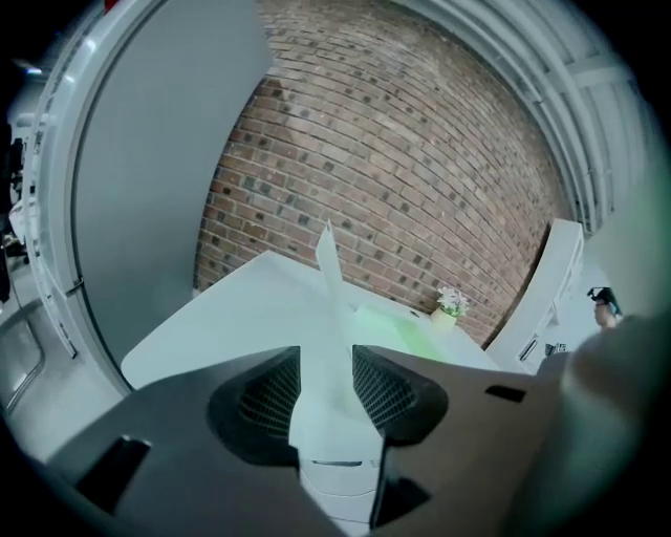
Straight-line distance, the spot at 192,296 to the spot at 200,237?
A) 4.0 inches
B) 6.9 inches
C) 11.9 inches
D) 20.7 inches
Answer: C
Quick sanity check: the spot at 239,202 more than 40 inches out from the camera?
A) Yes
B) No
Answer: B
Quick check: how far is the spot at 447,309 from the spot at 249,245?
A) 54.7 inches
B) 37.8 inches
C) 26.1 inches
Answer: B
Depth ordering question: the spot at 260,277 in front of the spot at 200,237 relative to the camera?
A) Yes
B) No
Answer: A
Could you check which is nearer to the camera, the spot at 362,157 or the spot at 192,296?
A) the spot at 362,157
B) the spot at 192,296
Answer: A
